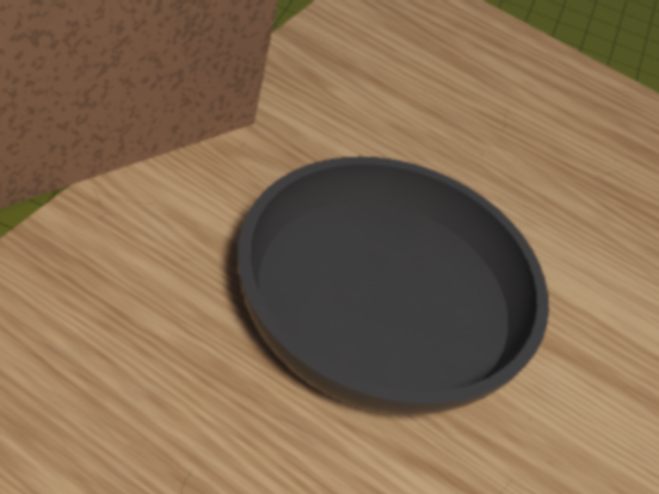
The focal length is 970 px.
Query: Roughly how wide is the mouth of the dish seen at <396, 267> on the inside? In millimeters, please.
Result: 82 mm
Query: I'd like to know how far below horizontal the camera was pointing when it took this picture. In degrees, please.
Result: 46°
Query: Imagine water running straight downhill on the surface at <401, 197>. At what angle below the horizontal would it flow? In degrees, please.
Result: 64°
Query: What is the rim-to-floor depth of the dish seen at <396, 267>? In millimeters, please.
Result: 12 mm
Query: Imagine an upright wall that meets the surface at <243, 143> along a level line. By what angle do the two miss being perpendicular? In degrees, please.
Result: 0°
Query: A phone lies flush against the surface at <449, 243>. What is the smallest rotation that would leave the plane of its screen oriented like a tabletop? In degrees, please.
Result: 1°
